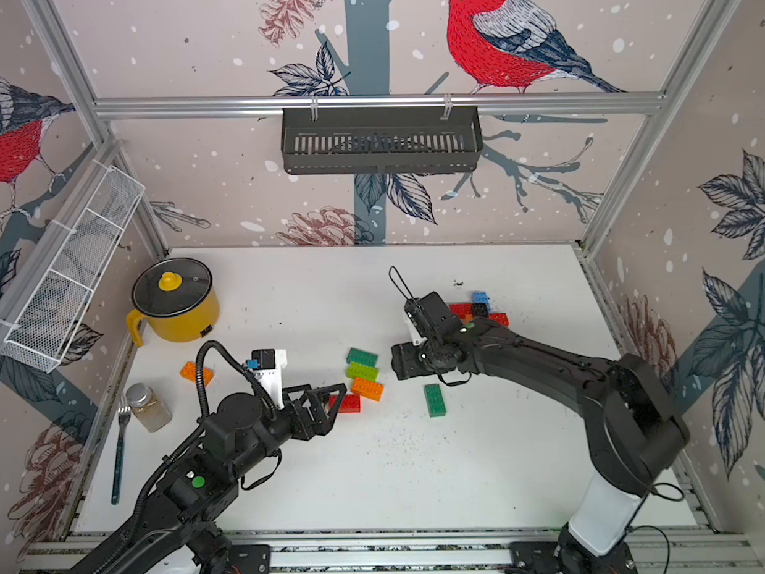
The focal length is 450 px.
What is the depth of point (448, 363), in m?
0.688
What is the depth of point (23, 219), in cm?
78.6
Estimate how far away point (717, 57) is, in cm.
84.8
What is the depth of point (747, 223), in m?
0.726
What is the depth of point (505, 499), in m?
0.822
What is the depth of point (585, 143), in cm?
103.9
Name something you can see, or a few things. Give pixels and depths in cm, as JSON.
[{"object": "dark green lego brick", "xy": [354, 354], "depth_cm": 100.2}, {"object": "green lego brick", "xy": [434, 398], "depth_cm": 93.3}, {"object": "lime green lego brick", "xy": [362, 372], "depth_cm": 96.8}, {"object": "small glass spice jar", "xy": [148, 408], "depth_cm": 85.2}, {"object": "yellow pot with black lid", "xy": [174, 298], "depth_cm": 99.6}, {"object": "black hanging wire basket", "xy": [339, 140], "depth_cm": 107.7}]
